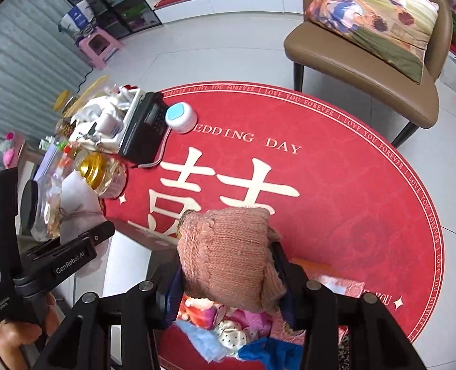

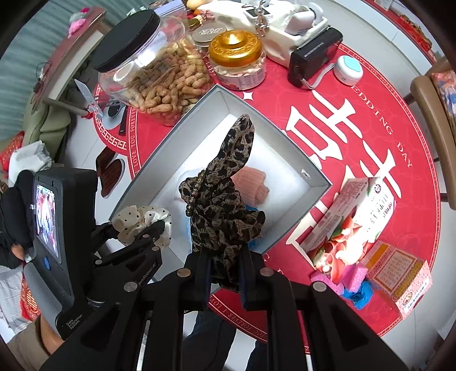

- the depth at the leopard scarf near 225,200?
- 0.112 m
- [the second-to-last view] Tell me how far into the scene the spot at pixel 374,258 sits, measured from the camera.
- 0.264 m
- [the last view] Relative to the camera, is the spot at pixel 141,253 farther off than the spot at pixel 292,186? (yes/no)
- no
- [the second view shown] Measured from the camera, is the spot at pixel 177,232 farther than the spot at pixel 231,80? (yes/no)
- yes
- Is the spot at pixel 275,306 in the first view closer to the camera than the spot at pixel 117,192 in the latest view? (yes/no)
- yes
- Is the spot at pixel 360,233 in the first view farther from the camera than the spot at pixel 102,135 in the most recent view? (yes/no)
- no
